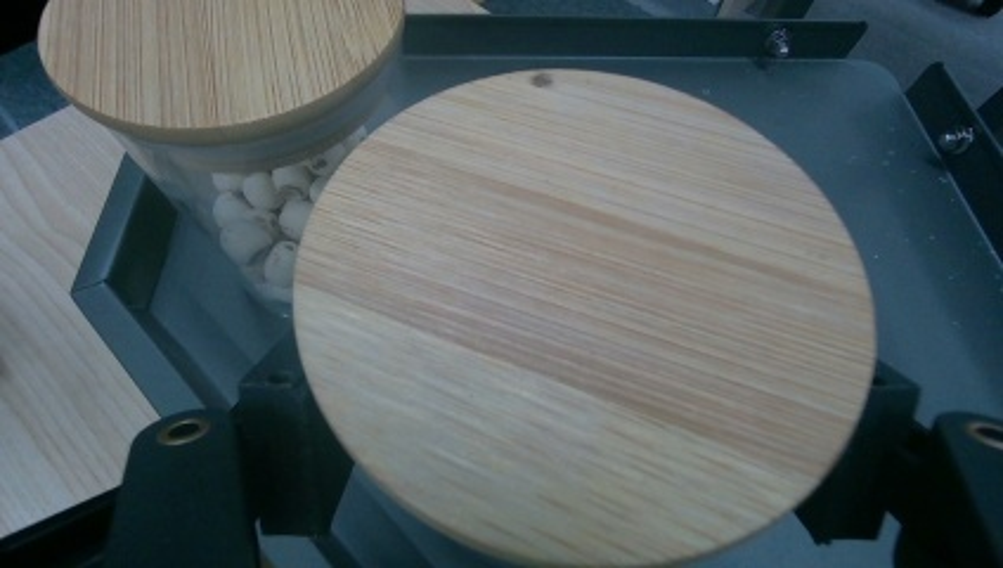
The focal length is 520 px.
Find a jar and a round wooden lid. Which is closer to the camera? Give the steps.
Jar: pixel (230, 86), depth ≈ 9.0 cm
Round wooden lid: pixel (583, 311), depth ≈ 6.7 cm
Depths: 6.7 < 9.0
Answer: round wooden lid
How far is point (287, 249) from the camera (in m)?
0.13
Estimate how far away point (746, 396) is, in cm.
6.2
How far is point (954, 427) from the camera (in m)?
0.07
